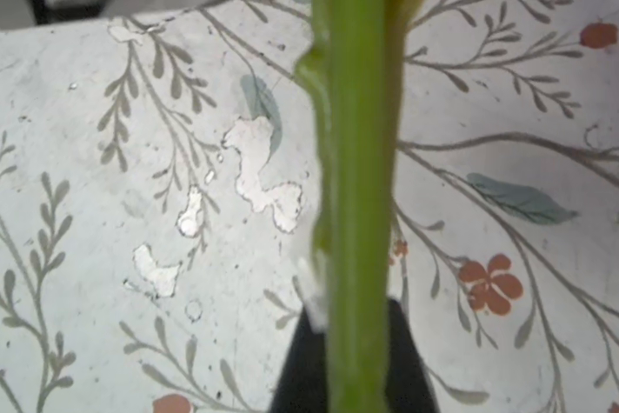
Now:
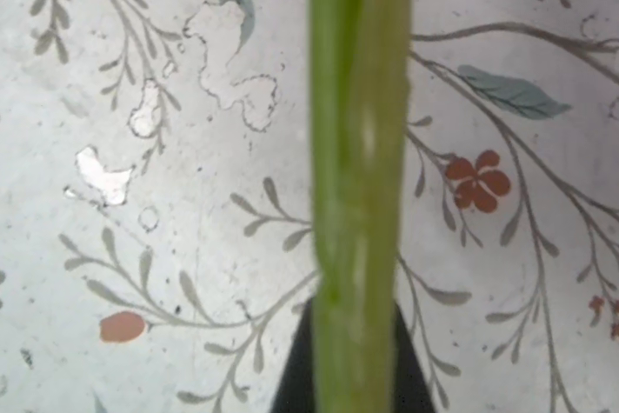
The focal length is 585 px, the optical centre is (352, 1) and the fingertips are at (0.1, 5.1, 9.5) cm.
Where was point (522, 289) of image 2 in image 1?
[538, 391]
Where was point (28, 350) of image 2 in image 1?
out of view
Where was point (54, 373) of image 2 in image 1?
out of view
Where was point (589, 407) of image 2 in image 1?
out of view
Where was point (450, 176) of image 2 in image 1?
[463, 279]
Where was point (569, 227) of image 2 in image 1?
[583, 332]
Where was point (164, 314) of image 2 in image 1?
[207, 398]
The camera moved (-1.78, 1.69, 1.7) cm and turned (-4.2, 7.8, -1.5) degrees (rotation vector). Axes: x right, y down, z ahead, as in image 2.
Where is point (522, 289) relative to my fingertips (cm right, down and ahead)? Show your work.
Same point in image 1: (538, 391)
Lens distortion: small
Without the rotation = (538, 391) rotated by (4.2, -7.8, 1.5) degrees = (439, 324)
Disparity in x = 439 - 522 = -83 px
Pixels from centre = 439 - 352 = 87 px
Depth = (focal length × move right - pixels from centre × move ahead) / disparity = (585 × (-1.78) - 87 × 1.7) / (-83) = (-1041.3 - 147.9) / (-83) = -1189.2 / (-83) = 14.3 cm
Right of the camera ≈ 4.2 cm
Down from the camera ≈ 6.6 cm
From the fingertips = (right, down, depth) - fingertips = (4.2, 6.6, 14.3) - (0.1, 5.1, 9.5) = (4.1, 1.5, 4.8) cm
Between the fingers? no
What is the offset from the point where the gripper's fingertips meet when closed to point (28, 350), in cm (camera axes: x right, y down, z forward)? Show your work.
Same point in image 1: out of view, so can't triangulate
Depth ≈ 14.0 cm
Right of the camera ≈ -7.8 cm
Down from the camera ≈ 7.8 cm
From the fingertips = (right, down, depth) - fingertips = (-7.8, 7.8, 14.0) - (0.1, 5.1, 9.5) = (-7.9, 2.7, 4.5) cm
Between the fingers? no
